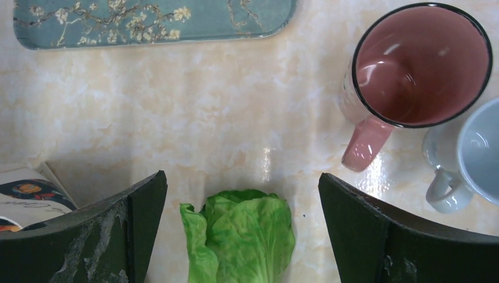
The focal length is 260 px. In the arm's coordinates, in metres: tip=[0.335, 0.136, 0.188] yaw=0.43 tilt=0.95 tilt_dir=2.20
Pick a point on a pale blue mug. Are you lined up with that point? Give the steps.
Pale blue mug: at (471, 156)
Going straight down, the gripper lands at: (281, 167)
Offset right in the image ≈ 0.192 m
Offset up in the image ≈ 0.014 m
Image right, in the arm's axes = (cos(yaw), sin(yaw)) = (cos(0.43), sin(0.43)) = (0.909, 0.417)
Image up, in the arm's axes = (-sin(yaw), cos(yaw)) = (-0.417, 0.909)
Move = offset right × image right + offset up × image up = 0.192 × (0.909, 0.417) + 0.014 × (-0.417, 0.909) = (0.169, 0.093) m
New position = tip + move = (0.335, 0.136) + (0.169, 0.093) = (0.504, 0.229) m
Length of the move = √(0.169² + 0.093²) = 0.193 m
Lined up (within 0.02 m)? 0.193 ≥ 0.02, so no
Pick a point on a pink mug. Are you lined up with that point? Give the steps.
Pink mug: at (421, 65)
Going straight down, the gripper lands at: (281, 167)
Offset right in the image ≈ 0.135 m
Offset up in the image ≈ 0.096 m
Image right, in the arm's axes = (cos(yaw), sin(yaw)) = (cos(0.43), sin(0.43)) = (0.909, 0.417)
Image up, in the arm's axes = (-sin(yaw), cos(yaw)) = (-0.417, 0.909)
Move = offset right × image right + offset up × image up = 0.135 × (0.909, 0.417) + 0.096 × (-0.417, 0.909) = (0.083, 0.144) m
New position = tip + move = (0.335, 0.136) + (0.083, 0.144) = (0.418, 0.280) m
Length of the move = √(0.083² + 0.144²) = 0.166 m
Lined up (within 0.02 m)? 0.166 ≥ 0.02, so no
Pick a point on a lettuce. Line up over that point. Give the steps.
Lettuce: at (241, 236)
Going straight down, the gripper lands at: (281, 167)
Offset right in the image ≈ -0.030 m
Offset up in the image ≈ -0.065 m
Image right, in the arm's axes = (cos(yaw), sin(yaw)) = (cos(0.43), sin(0.43)) = (0.909, 0.417)
Image up, in the arm's axes = (-sin(yaw), cos(yaw)) = (-0.417, 0.909)
Move = offset right × image right + offset up × image up = -0.030 × (0.909, 0.417) + (-0.065) × (-0.417, 0.909) = (0.000, -0.072) m
New position = tip + move = (0.335, 0.136) + (0.000, -0.072) = (0.335, 0.064) m
Length of the move = √(0.000² + (-0.072)²) = 0.072 m
Already lined up (within 0.02 m)? 0.072 ≥ 0.02, so no
